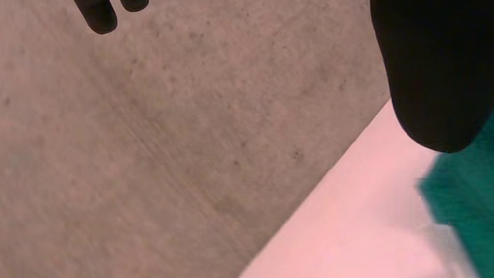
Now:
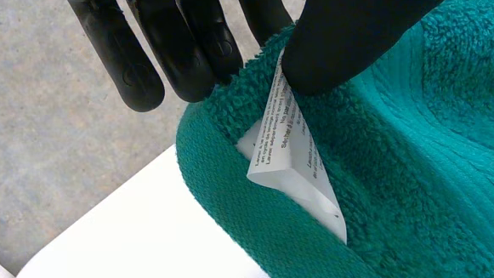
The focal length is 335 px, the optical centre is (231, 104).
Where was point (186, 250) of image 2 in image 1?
out of view
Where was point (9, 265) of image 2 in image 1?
out of view
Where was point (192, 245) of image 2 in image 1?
out of view
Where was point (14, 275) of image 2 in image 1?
out of view
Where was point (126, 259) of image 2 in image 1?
out of view
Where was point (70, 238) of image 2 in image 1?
out of view
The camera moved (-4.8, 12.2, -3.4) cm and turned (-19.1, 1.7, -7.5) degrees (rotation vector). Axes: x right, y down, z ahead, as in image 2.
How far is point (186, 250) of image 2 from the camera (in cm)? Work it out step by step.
Match in image 1: out of view, so can't triangulate
Depth: about 34.7 cm
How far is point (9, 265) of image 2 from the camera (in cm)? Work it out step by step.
Match in image 1: out of view, so can't triangulate
Depth: about 58.4 cm
